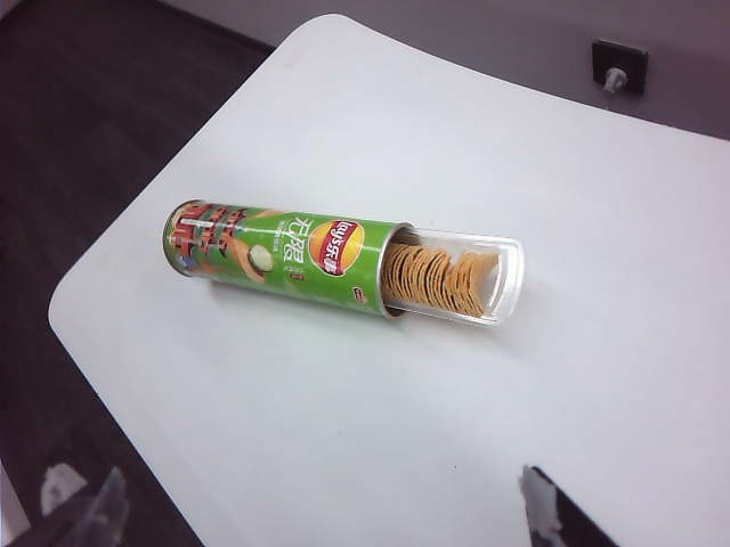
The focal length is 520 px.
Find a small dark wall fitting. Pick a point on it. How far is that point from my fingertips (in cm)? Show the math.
Where the fingertips would meet: pixel (323, 473), depth ~ 9.6 cm
Small dark wall fitting: pixel (619, 63), depth ~ 83.7 cm
Ahead = object depth - fingertip depth = 83.7 - 9.6 = 74.1 cm
Right of the fingertips ~ 40.8 cm
Down from the fingertips ~ -37.2 cm
Distance = sqrt(ahead**2 + right**2 + down**2) = sqrt(74.1**2 + 40.8**2 + (-37.2)**2) = 92.4 cm
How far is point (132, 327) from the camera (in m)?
0.494
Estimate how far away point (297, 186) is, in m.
0.505
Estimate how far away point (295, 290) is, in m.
0.387
